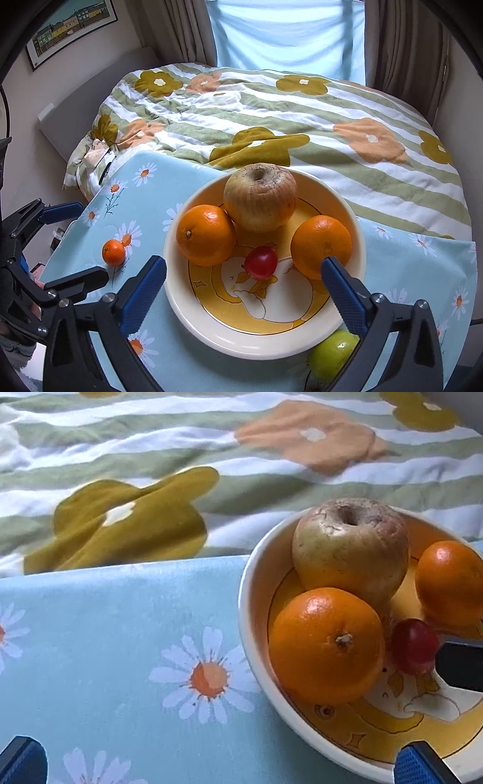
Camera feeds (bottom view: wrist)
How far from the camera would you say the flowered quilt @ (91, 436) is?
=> 0.704 m
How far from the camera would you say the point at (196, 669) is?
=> 0.232 m
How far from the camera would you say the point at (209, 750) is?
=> 0.202 m
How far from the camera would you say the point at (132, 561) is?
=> 0.508 m
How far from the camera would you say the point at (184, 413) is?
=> 0.760 m
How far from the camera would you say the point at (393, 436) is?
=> 0.788 m
